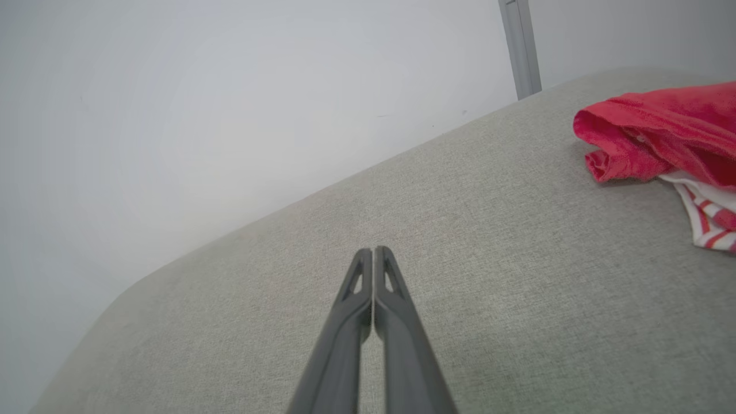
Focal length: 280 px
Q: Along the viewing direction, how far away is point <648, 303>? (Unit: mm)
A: ~148 mm
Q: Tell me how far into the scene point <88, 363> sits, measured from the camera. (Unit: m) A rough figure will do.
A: ~0.42 m
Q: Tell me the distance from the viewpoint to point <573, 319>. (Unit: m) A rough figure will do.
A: ~0.16 m
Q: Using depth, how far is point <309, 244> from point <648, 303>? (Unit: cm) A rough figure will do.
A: ~29 cm
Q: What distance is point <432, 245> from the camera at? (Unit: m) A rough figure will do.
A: ~0.25 m
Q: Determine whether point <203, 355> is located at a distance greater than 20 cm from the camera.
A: Yes
